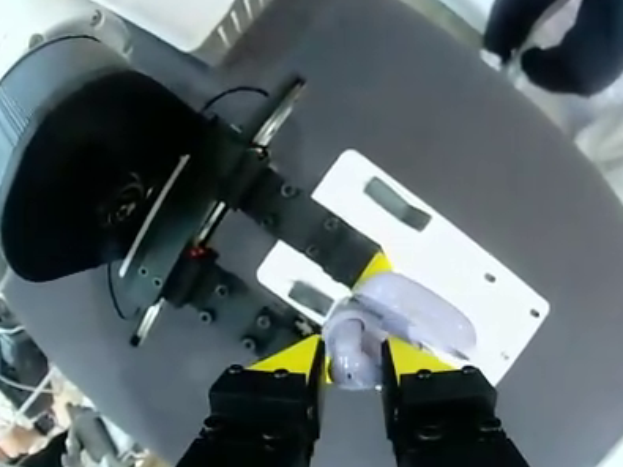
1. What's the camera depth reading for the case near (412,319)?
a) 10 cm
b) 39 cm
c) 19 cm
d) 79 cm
a
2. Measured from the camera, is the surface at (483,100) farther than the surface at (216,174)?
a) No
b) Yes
b
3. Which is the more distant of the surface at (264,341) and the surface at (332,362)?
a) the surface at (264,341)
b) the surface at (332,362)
a
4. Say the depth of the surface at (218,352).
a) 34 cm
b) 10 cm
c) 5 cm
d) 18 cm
a
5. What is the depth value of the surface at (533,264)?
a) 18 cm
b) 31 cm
b
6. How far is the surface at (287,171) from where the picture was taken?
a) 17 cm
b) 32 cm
b
